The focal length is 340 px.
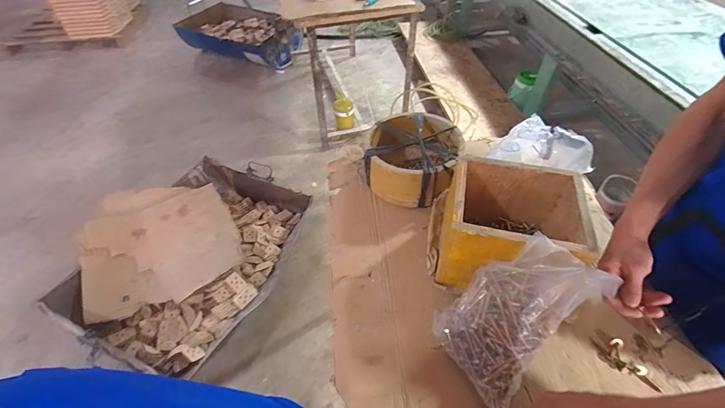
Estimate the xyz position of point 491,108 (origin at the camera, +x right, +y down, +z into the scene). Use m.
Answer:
(0.913, -0.675, 2.393)

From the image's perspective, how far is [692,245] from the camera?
542 millimetres

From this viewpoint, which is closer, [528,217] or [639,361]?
[639,361]

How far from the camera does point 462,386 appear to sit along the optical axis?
53.0 cm

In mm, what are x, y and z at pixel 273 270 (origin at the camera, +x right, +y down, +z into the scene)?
(-381, 285, 1448)

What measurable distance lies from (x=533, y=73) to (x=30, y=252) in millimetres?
3166

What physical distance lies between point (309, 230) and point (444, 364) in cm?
126.7

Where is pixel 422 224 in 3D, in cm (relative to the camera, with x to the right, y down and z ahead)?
(13.2, 4.4, 74.1)

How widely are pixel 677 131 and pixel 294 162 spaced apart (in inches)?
71.87

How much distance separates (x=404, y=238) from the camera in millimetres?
721

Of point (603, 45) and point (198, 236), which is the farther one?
point (603, 45)

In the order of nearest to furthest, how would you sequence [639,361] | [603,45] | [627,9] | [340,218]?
1. [639,361]
2. [340,218]
3. [603,45]
4. [627,9]

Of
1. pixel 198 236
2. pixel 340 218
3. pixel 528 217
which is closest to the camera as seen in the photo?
pixel 528 217

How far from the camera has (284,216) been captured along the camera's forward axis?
5.450 feet

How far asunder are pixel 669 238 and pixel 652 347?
0.186m

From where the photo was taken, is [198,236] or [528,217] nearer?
[528,217]

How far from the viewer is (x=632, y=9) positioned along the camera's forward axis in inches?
80.61

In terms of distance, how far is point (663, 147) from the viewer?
0.590 meters

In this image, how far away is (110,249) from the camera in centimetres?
142.7

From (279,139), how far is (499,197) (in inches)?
71.89

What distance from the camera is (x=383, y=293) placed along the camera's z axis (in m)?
0.632

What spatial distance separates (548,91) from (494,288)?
7.128ft

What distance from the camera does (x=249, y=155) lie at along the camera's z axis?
2.185 m
